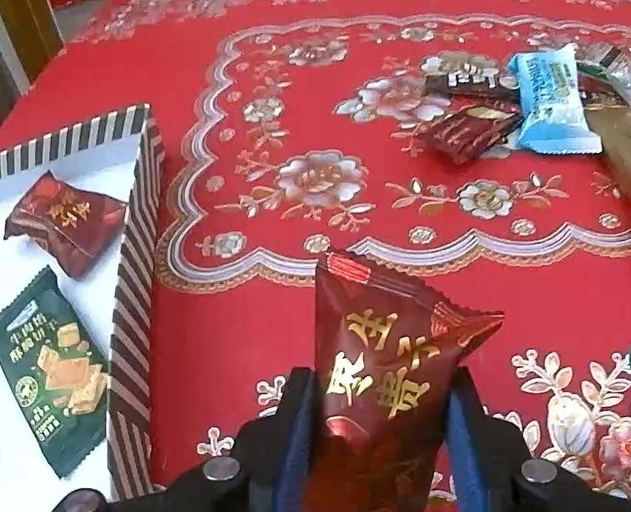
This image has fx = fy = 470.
Input: What's the distance to pixel (315, 411) from the camera position (millimeters)? Roughly is fine.
Output: That's 106 mm.
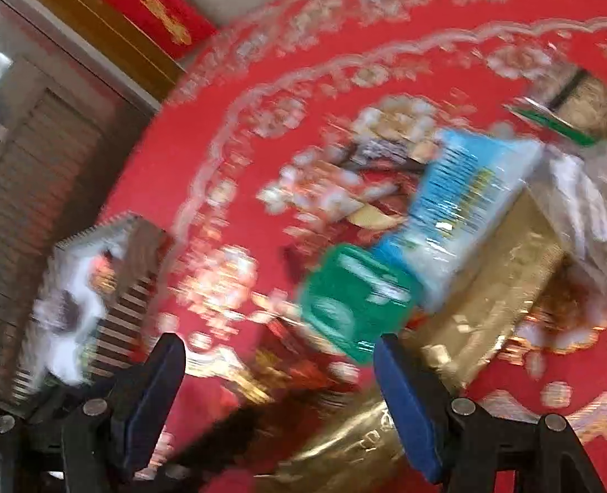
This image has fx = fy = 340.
Input: What's the distance to pixel (338, 319) from the camera position (millimeters)? Roughly is fine.
Output: That's 149 mm.
